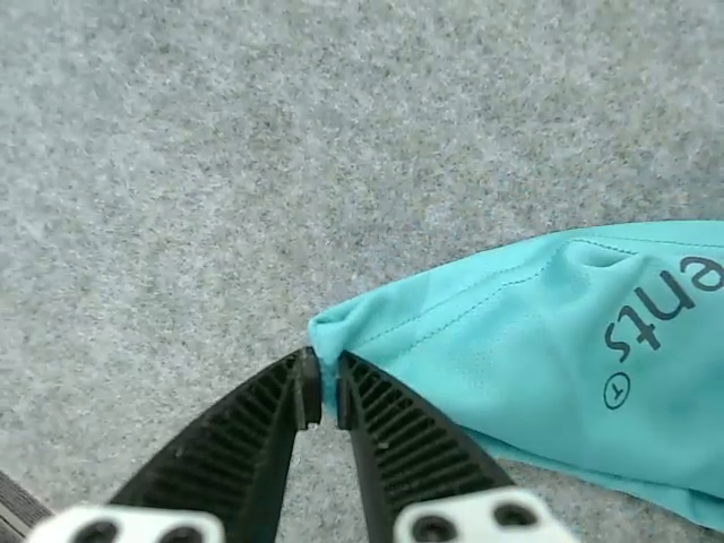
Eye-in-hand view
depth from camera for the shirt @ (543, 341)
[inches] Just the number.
5.8
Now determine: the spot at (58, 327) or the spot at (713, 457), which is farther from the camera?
spot at (58, 327)
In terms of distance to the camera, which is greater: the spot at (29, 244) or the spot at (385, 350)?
spot at (29, 244)
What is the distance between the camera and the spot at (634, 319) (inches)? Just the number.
5.7
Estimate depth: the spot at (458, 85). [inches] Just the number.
6.8
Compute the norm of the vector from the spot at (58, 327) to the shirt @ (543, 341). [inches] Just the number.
6.8
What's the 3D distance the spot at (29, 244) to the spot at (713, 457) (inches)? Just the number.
9.5
